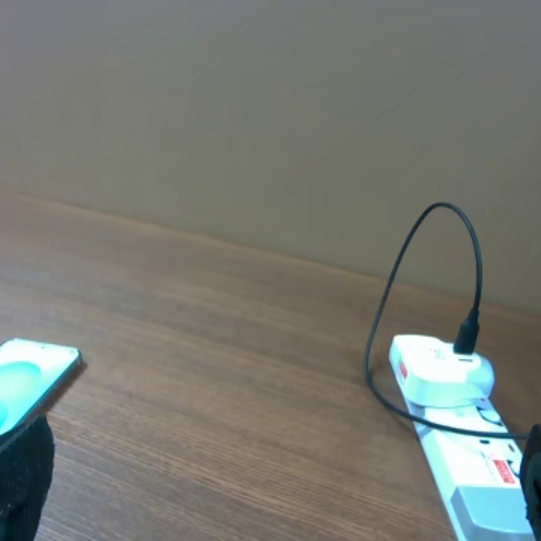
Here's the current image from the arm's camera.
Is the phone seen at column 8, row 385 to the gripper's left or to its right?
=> left
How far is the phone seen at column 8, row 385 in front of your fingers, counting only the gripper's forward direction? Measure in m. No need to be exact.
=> 0.22
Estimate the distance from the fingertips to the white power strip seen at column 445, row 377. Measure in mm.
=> 286
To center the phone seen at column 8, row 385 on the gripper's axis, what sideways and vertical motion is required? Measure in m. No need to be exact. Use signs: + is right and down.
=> (-0.21, 0.15)
